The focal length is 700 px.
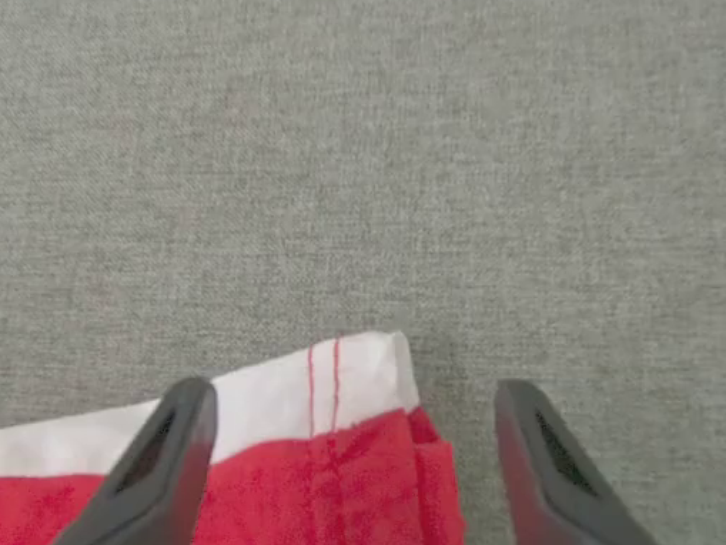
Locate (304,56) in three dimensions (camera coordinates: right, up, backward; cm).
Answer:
(-1.4, 5.3, -17.4)

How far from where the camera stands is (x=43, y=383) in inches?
6.12

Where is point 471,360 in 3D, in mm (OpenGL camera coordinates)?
(22, -18, -142)

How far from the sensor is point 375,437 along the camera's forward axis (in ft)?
0.389

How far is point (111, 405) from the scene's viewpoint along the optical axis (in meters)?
0.151

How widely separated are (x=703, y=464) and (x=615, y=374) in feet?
0.074

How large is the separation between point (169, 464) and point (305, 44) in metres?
0.123

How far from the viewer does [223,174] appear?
16.6cm

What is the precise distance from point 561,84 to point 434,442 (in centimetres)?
8.7

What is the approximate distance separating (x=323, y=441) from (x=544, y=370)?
4.8 cm

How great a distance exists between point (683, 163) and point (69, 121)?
0.146 metres

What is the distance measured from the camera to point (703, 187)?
14.6 cm

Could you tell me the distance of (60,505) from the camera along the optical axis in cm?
12.8

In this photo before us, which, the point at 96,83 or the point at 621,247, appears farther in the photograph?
the point at 96,83

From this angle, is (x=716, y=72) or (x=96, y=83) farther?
(x=96, y=83)

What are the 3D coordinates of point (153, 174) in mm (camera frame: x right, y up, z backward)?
(-50, 23, -169)

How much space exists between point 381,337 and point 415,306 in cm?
1.4

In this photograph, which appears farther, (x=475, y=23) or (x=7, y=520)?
(x=475, y=23)

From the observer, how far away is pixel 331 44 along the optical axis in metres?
0.174

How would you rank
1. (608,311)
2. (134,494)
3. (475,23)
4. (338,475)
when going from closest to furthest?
1. (134,494)
2. (338,475)
3. (608,311)
4. (475,23)

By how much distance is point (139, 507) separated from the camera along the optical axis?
0.075m

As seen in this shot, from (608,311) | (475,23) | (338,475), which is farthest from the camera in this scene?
(475,23)

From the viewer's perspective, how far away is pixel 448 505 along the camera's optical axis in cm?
11.7
